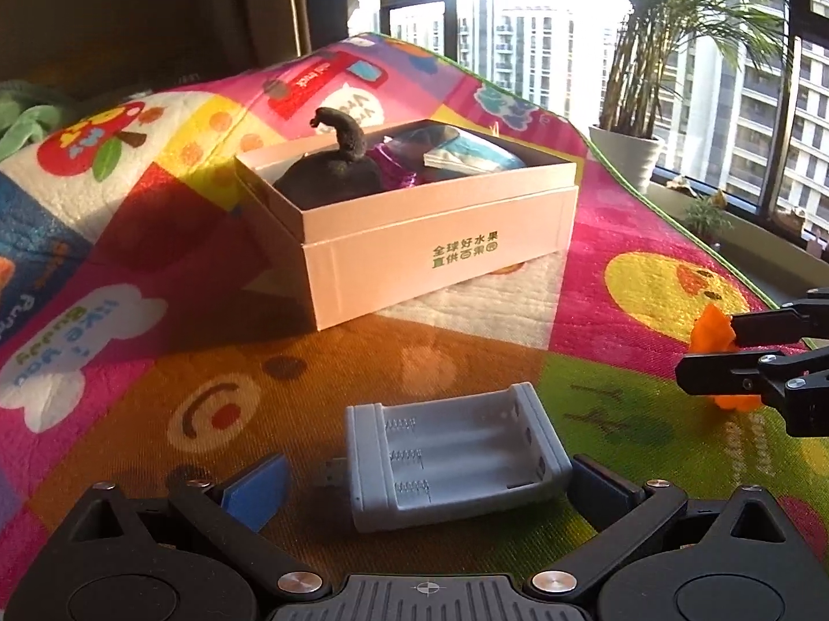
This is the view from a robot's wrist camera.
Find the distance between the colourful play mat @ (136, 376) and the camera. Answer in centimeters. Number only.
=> 20.6
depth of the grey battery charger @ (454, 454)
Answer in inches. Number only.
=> 5.8
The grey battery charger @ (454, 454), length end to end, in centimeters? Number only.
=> 7.2
